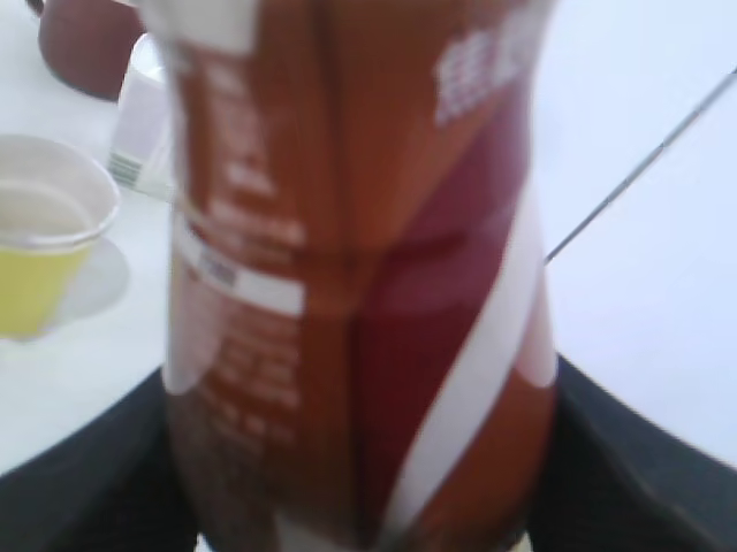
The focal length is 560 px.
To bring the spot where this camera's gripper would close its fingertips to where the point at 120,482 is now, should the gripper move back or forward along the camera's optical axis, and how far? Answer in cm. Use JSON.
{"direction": "back", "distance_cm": 5.1}

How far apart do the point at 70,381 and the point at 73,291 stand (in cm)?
6.1

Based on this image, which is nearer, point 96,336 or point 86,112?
point 96,336

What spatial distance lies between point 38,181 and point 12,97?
206 mm

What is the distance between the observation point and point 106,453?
7.6cm

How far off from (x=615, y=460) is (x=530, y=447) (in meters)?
0.014

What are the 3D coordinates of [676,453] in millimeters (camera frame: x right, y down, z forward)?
(40, 26, 74)

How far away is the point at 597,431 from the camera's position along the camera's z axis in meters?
0.079

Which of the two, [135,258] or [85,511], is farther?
[135,258]

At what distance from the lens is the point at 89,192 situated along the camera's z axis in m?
0.281

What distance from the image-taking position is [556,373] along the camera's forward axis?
96mm

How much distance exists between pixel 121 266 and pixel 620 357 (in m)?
0.374

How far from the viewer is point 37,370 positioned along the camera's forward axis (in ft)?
0.951

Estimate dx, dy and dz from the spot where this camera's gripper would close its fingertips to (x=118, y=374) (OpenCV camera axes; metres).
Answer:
(-0.135, 0.039, 0.185)

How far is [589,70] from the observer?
414 mm

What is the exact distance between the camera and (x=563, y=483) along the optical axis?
0.279 ft

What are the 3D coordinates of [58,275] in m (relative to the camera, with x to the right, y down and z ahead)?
(-0.146, 0.009, 0.267)

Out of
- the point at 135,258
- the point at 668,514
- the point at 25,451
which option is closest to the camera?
the point at 668,514

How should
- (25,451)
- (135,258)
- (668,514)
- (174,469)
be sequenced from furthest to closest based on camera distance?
(135,258)
(25,451)
(174,469)
(668,514)

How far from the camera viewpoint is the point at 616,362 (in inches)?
17.82

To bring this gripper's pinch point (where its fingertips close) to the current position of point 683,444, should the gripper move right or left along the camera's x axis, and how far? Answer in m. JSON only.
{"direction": "right", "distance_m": 0.043}

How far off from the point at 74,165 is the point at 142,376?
117mm

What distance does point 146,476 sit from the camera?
0.077m

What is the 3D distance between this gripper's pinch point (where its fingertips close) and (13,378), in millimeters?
241

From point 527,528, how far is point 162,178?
1.190ft

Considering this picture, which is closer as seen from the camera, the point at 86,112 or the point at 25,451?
the point at 25,451

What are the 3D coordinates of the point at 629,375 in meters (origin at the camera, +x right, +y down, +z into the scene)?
(0.203, 0.095, 0.449)
